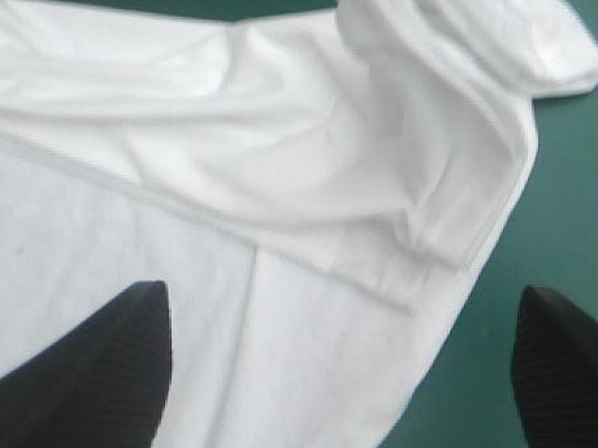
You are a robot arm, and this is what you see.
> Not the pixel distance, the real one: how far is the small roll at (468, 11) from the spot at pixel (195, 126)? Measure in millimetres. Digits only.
159
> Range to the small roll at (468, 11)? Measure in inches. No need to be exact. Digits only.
13
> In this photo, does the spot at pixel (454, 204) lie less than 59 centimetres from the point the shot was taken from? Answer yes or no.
Yes.
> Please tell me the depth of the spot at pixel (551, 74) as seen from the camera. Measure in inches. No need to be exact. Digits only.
12
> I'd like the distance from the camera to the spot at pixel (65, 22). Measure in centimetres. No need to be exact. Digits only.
38
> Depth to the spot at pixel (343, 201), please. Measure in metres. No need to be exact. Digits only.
0.32
